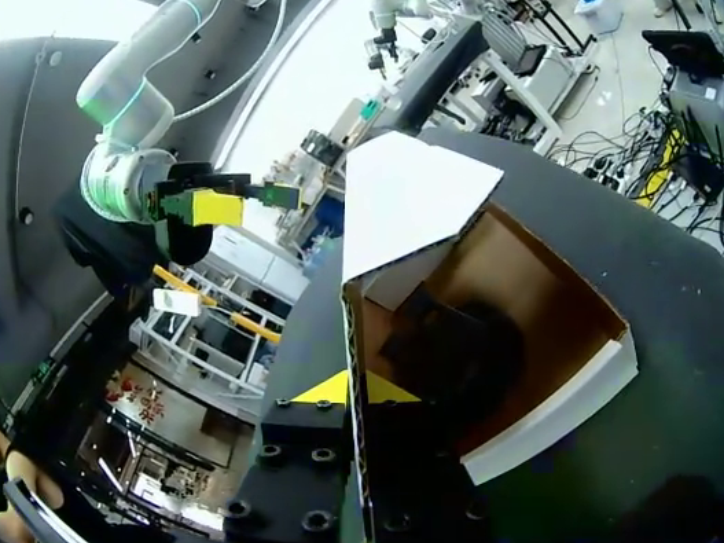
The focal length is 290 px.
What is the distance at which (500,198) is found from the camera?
221 mm

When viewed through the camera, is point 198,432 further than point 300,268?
No

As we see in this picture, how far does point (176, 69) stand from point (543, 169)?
433.4 centimetres

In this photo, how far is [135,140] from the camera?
0.30 meters

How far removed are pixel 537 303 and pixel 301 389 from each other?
369 millimetres

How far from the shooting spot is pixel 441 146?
0.42m

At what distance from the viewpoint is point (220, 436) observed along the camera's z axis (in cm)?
336.2

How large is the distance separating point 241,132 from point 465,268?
5138mm

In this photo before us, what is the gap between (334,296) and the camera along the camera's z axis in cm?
51.6

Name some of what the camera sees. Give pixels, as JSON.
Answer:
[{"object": "dark metal phone stand", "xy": [445, 345]}]

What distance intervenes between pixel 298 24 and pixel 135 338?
4890 mm

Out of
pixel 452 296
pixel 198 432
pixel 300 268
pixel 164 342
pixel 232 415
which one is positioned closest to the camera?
pixel 452 296

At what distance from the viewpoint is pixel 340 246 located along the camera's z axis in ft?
2.29

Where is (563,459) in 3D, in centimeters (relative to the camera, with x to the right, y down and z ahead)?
(8.7, 8.1, 8.2)

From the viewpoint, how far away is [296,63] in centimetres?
366.9

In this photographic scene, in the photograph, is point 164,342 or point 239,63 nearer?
point 164,342

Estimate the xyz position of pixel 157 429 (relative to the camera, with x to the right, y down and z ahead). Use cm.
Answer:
(-275.0, 215.2, 275.9)

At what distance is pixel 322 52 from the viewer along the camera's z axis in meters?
3.60
